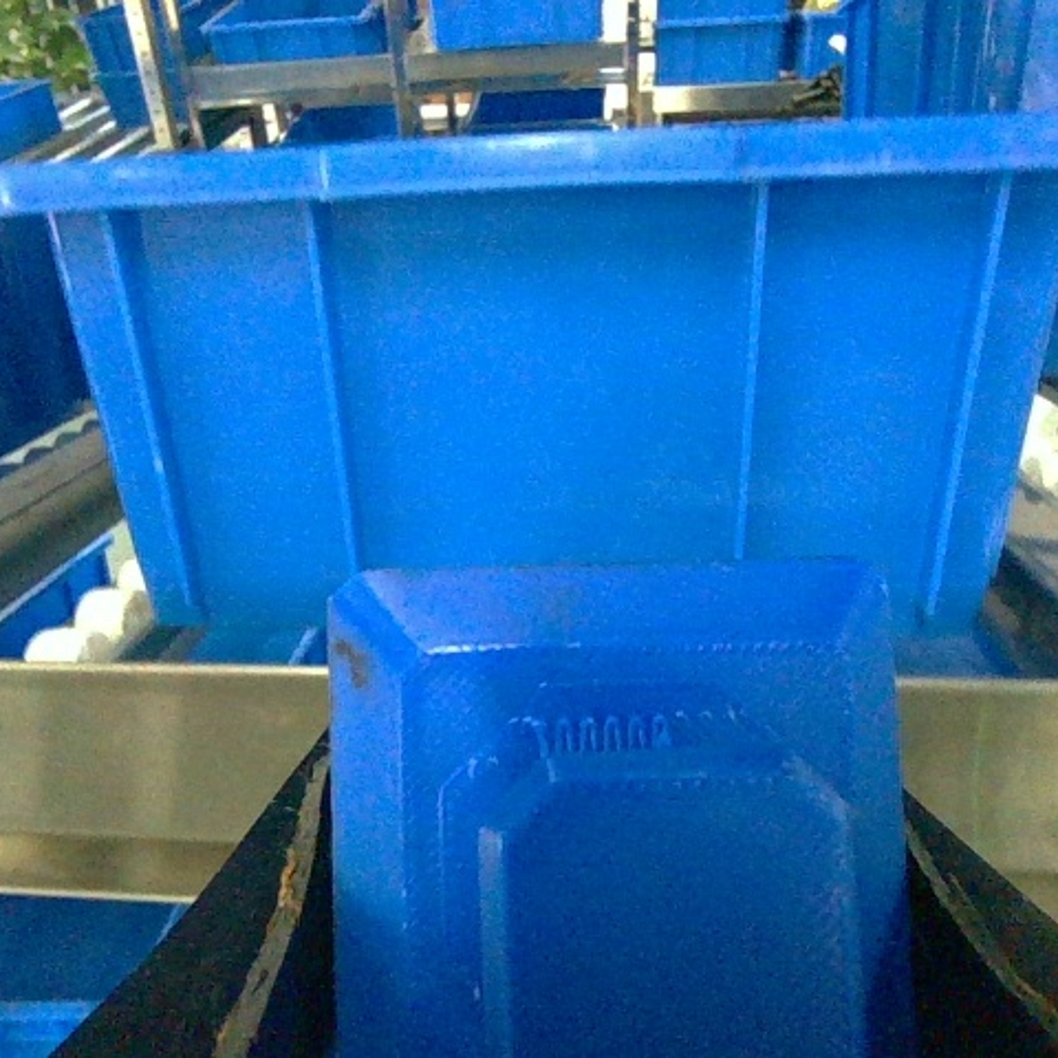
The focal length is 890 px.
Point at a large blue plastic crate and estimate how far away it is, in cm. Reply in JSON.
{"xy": [616, 816], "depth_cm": 6.4}
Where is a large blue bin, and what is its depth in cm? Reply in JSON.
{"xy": [616, 358], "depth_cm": 29.1}
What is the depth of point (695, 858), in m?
0.064
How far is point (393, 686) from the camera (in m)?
0.066
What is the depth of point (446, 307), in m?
0.289
